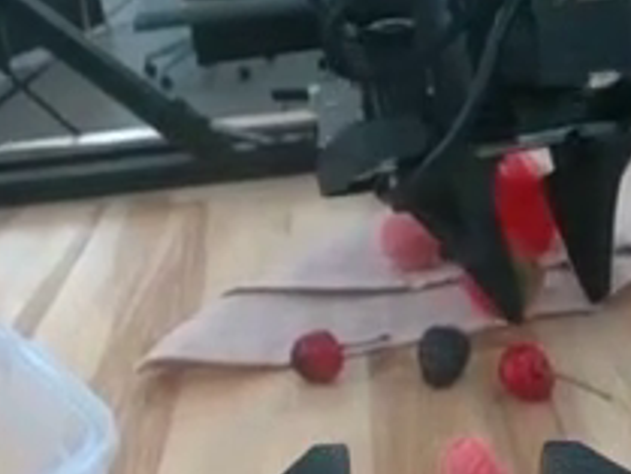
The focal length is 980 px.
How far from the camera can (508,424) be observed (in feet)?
1.308

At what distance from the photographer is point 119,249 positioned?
0.639 metres

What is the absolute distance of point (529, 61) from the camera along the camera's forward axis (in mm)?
410

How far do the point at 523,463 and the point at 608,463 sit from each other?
0.951 ft

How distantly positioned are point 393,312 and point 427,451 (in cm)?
11.7

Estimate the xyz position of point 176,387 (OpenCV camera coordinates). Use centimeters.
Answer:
(-6.5, 7.2, 46.0)

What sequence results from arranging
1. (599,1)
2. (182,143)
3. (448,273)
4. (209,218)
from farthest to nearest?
(182,143), (209,218), (448,273), (599,1)

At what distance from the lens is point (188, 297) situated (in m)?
0.555

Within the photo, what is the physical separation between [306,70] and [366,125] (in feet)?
2.330

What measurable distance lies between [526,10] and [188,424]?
22.9 cm

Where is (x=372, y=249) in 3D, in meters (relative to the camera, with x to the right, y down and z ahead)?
(0.033, 0.008, 0.560)

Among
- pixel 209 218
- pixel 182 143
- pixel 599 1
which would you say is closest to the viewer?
pixel 599 1

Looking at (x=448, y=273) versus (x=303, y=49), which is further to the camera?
(x=303, y=49)

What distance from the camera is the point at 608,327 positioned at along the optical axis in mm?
460

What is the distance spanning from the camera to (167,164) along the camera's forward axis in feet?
2.431

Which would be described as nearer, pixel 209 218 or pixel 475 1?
pixel 475 1

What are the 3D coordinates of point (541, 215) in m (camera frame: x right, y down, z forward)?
(0.121, -0.011, 0.520)

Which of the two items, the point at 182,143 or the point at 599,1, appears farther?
the point at 182,143

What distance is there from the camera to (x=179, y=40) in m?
1.110

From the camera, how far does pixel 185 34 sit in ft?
3.644

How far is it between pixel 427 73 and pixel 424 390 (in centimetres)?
13.9

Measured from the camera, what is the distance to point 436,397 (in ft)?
1.387
